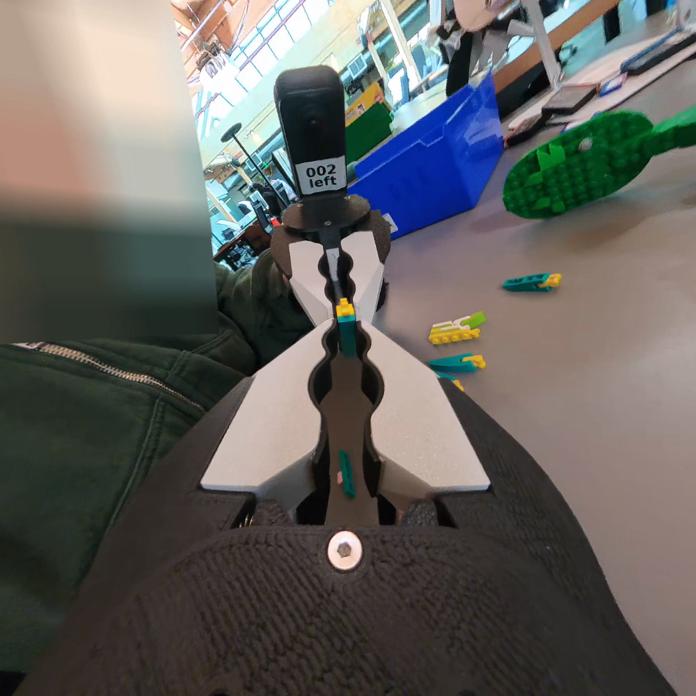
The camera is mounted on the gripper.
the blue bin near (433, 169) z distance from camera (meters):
0.352
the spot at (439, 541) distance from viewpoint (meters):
0.051
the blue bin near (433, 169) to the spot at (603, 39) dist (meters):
2.585
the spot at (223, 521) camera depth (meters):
0.058
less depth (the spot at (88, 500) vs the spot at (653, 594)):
spot at (653, 594)
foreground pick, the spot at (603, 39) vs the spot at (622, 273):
spot at (622, 273)
